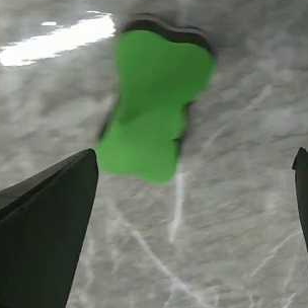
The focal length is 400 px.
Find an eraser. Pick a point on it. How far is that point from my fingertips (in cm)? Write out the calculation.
Where the fingertips would meet: at (194, 162), depth ≈ 14.9 cm
Eraser: at (151, 110), depth ≈ 16.3 cm
Forward = object depth - fingertip depth = 16.3 - 14.9 = 1.4 cm
Right of the fingertips ≈ -1.8 cm
Down from the fingertips ≈ -2.0 cm
Straight-line distance = sqrt(forward^2 + right^2 + down^2) = sqrt(1.4^2 + (-1.8)^2 + (-2.0)^2) = 3.0 cm
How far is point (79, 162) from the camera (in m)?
0.131
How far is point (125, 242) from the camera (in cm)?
24.0
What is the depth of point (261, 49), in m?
0.166
